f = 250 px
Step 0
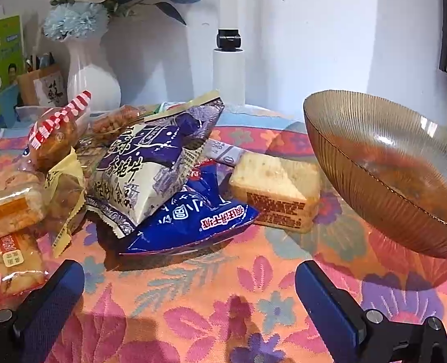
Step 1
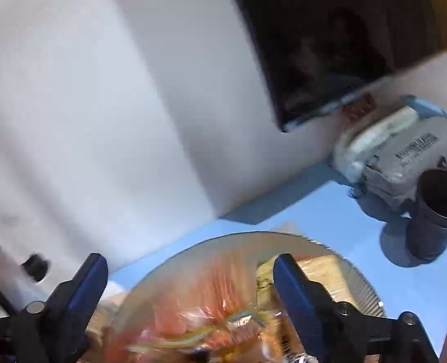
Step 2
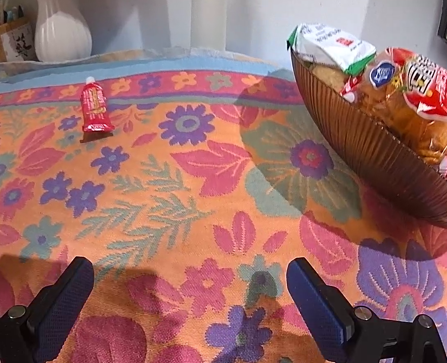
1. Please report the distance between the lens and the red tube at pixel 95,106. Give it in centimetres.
22.7 cm
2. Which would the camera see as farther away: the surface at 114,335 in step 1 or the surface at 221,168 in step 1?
the surface at 221,168 in step 1
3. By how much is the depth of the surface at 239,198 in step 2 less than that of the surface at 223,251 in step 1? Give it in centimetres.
8.9 cm
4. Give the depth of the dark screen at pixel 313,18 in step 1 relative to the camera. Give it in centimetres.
21.9 cm
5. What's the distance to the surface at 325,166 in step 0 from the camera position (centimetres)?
19.2 cm
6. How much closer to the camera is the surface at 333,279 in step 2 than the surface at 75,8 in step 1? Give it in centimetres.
7.4 cm
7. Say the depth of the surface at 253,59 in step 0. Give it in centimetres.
38.4 cm
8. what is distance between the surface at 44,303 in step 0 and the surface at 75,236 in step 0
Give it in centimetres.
14.1 cm
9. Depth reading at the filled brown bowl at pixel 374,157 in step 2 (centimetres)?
12.7 cm
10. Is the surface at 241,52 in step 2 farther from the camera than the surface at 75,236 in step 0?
yes
